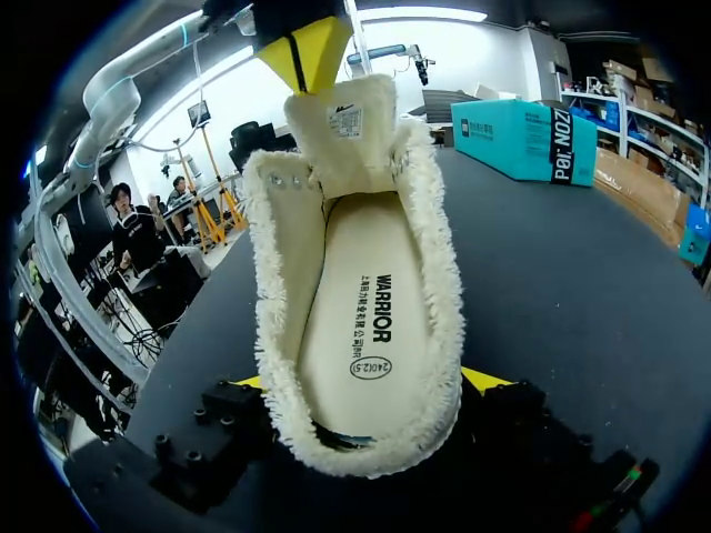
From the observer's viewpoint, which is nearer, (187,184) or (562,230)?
(562,230)

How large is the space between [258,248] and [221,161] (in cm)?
395.8

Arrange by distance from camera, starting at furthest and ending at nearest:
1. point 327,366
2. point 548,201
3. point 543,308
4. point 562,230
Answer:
point 548,201 > point 562,230 > point 543,308 > point 327,366

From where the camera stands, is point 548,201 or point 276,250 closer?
point 276,250

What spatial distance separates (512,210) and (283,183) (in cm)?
24.8

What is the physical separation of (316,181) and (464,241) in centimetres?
13.4

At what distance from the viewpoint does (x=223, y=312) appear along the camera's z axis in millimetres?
176

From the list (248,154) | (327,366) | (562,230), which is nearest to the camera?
(327,366)

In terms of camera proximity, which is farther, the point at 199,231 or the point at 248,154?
the point at 199,231

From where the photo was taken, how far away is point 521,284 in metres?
0.141

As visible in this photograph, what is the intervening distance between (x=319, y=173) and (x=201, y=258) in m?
2.109

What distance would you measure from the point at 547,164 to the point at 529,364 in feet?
1.265

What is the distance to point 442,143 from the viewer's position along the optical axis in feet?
3.662

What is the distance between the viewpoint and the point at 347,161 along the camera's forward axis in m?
0.138

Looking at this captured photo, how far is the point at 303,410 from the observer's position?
2.41 inches

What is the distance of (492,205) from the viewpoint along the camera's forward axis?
24.5 centimetres

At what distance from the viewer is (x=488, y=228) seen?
0.206 metres

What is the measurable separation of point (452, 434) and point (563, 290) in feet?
0.429

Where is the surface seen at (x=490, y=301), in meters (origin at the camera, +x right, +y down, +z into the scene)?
(0.077, 0.011, 0.137)

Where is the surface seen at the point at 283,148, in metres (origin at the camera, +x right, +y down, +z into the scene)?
(-1.113, -1.736, 2.474)

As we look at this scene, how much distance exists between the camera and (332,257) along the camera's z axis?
0.140 m

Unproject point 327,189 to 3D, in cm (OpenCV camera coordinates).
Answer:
(-3.0, -6.5, 14.9)

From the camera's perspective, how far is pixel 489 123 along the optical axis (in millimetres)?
327
